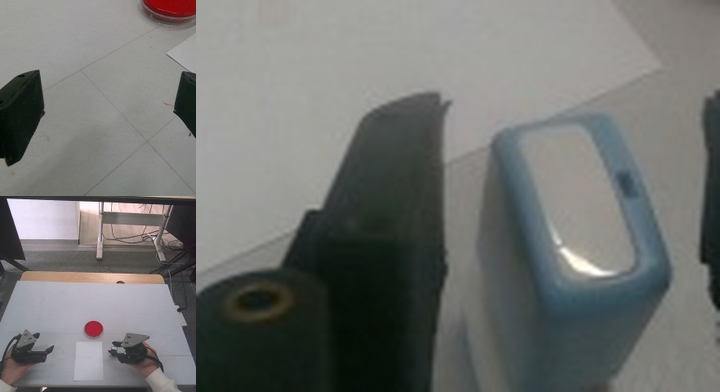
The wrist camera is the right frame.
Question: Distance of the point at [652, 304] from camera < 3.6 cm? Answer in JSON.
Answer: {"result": false}

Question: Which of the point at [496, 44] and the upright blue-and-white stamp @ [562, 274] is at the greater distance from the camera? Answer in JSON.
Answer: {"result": "point at [496, 44]"}

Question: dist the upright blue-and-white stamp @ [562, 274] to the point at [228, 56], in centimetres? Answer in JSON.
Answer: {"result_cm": 10.9}

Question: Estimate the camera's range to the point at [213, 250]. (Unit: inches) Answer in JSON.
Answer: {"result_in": 6.0}

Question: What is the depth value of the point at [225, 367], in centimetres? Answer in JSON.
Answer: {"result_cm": 6.3}

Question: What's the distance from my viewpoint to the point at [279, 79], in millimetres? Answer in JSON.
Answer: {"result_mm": 169}

